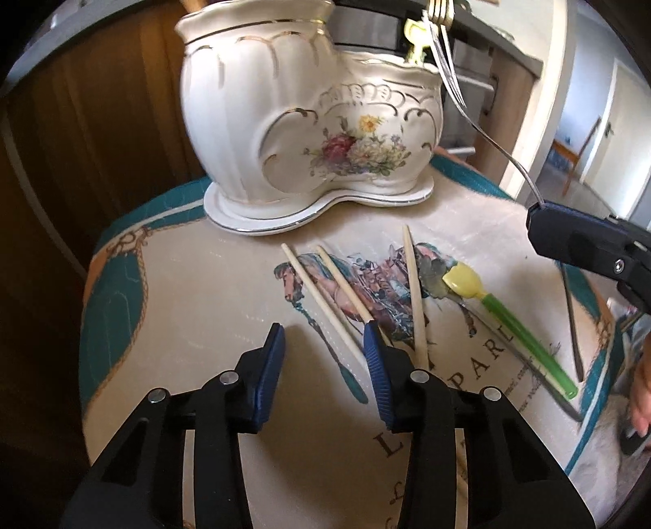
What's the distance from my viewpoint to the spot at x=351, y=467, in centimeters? ~8.6 centimeters
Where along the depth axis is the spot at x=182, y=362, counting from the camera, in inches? ~4.5 inches
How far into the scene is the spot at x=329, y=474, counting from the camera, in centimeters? ~8.4 centimeters
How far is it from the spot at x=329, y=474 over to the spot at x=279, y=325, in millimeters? ~76 millimeters
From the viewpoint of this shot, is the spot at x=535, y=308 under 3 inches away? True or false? false
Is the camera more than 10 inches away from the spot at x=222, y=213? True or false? false
